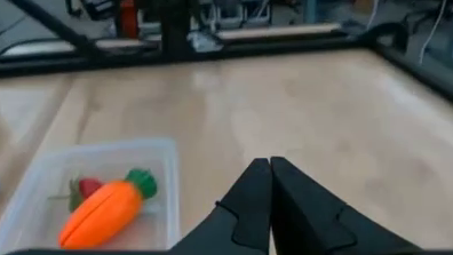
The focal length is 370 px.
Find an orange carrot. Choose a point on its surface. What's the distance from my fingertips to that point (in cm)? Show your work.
Where the fingertips would meet: at (268, 171), depth ≈ 10.9 cm
Orange carrot: at (109, 209), depth ≈ 29.1 cm
Ahead = object depth − fingertip depth = 29.1 − 10.9 = 18.2 cm
Right of the fingertips ≈ -10.7 cm
Down from the fingertips ≈ 6.1 cm
Distance = √(ahead² + right² + down²) = √(18.2² + (-10.7)² + 6.1²) = 22.0 cm
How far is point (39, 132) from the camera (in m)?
0.46
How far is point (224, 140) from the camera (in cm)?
42.8
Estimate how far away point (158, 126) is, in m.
0.46
